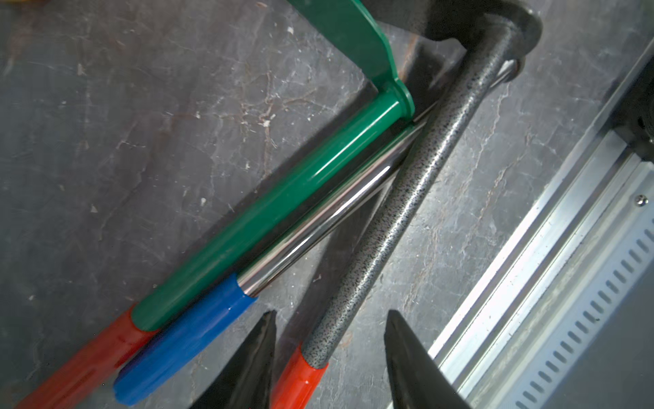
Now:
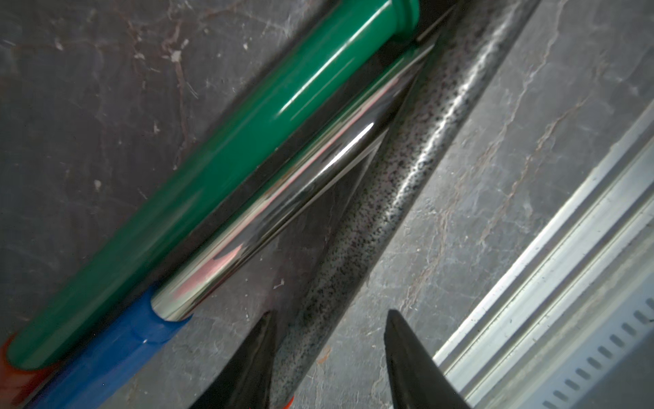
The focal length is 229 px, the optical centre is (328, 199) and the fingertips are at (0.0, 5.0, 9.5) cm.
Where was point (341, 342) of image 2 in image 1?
[360, 329]
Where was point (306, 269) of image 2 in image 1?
[337, 267]
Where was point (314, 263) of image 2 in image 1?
[343, 262]
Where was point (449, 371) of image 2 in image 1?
[445, 360]
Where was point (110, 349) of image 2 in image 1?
[205, 314]
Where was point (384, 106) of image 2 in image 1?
[395, 157]
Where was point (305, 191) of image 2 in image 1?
[339, 213]
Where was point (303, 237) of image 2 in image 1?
[336, 243]
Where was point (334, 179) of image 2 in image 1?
[359, 204]
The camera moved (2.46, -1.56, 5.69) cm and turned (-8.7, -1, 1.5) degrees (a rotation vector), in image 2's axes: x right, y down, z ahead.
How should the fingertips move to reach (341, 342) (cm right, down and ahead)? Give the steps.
Same point in image 1: (360, 329)
Lens distortion: small
Corrected for the turn = (360, 329) rotated by (8.7, 1, -1.5) degrees = (364, 286)
Disparity in y = 286 - 342 = -56 px
Pixels from centre = 286 - 199 = 87 px
Depth = (focal length · move down - pixels from centre · move ahead) / disparity = (229 · (-1.56) - 87 · 5.69) / (-56) = (-357.24 - 495.03) / (-56) = -852.27 / (-56) = 15.2 cm
Right of the camera ≈ 0.9 cm
Down from the camera ≈ 8.9 cm
Offset = (right, down, depth) - fingertips = (0.9, 8.9, 15.2) - (0.0, 5.0, 9.5) = (0.9, 3.9, 5.7) cm
Would closing now pinch that exact spot? no
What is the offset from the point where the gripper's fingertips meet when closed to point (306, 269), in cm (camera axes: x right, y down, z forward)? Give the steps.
Same point in image 1: (337, 267)
Lens distortion: small
Corrected for the turn = (337, 267) rotated by (8.7, 1, -1.5) degrees = (342, 230)
Disparity in y = 230 - 269 = -39 px
Pixels from centre = 230 - 199 = 31 px
Depth = (focal length · move down - pixels from centre · move ahead) / disparity = (229 · (-1.56) - 31 · 5.69) / (-39) = (-357.24 - 176.39) / (-39) = -533.63 / (-39) = 13.7 cm
Right of the camera ≈ -1.3 cm
Down from the camera ≈ 3.9 cm
Offset = (right, down, depth) - fingertips = (-1.3, 3.9, 13.7) - (0.0, 5.0, 9.5) = (-1.3, -1.1, 4.2) cm
Would closing now pinch that exact spot? no
